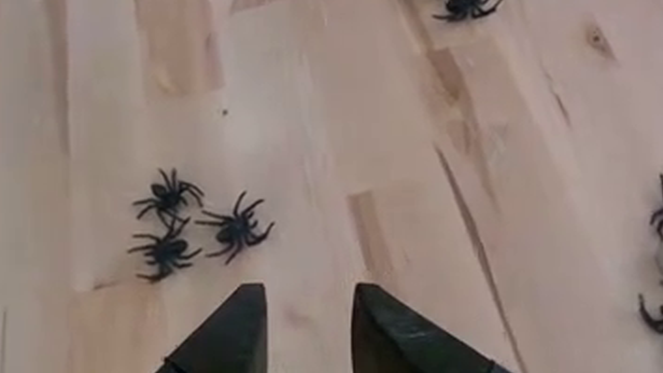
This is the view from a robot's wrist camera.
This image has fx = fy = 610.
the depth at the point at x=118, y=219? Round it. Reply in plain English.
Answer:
Its depth is about 28cm.
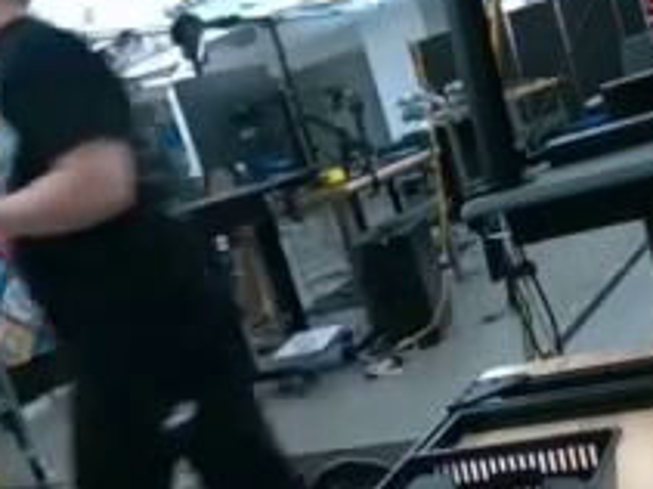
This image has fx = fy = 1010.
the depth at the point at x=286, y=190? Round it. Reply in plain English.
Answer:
Its depth is about 479cm.
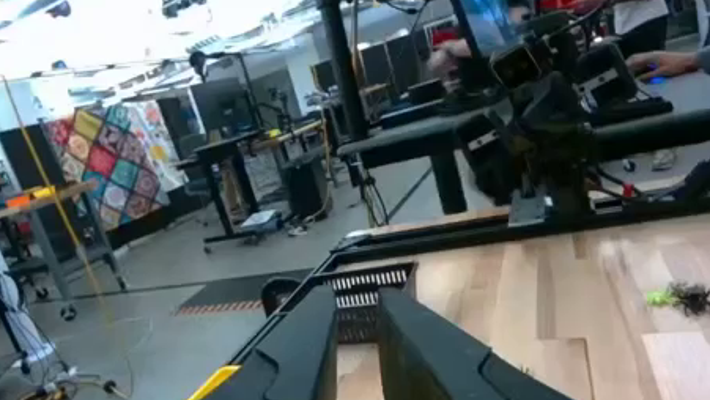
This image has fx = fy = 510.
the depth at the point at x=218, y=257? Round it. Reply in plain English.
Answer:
Its depth is about 444cm.
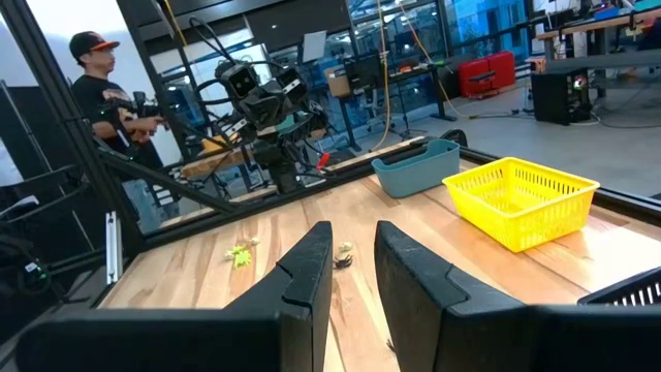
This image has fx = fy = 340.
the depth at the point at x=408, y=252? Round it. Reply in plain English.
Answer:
Its depth is about 8cm.
